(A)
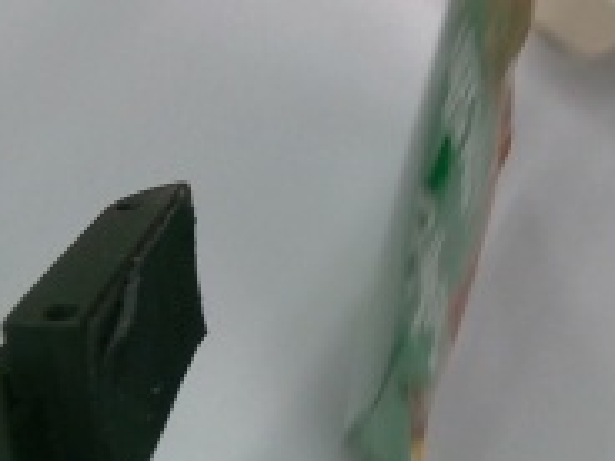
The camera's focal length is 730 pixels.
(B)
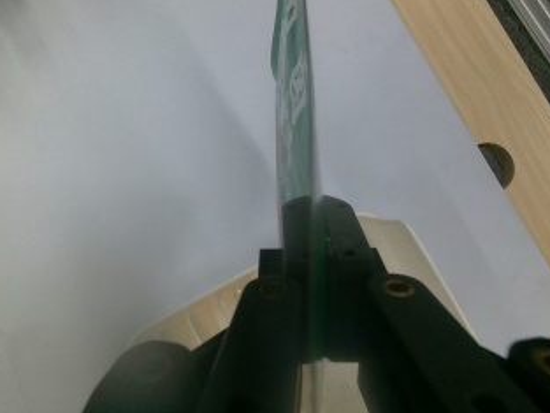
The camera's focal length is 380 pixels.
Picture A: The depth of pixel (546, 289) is 31.0 cm.
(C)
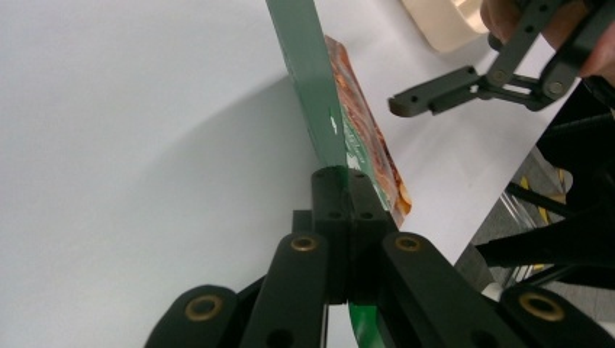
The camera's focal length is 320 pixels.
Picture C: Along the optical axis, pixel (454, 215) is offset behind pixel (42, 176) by 12.8 cm.
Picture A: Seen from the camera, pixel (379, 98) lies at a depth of 32.7 cm.
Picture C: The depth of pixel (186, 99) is 21.5 cm.
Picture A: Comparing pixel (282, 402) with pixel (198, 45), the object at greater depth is pixel (198, 45).
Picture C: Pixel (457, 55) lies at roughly 35.0 cm from the camera.
